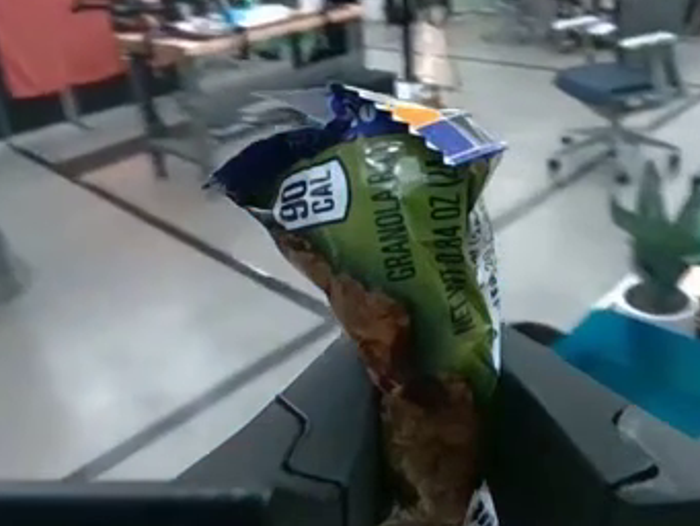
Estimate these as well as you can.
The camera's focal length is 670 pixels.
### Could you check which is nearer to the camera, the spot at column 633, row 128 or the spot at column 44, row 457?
spot at column 44, row 457

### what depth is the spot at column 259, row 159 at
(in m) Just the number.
0.08

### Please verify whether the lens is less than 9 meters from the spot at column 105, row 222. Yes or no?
yes

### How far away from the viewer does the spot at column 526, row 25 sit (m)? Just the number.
5.89

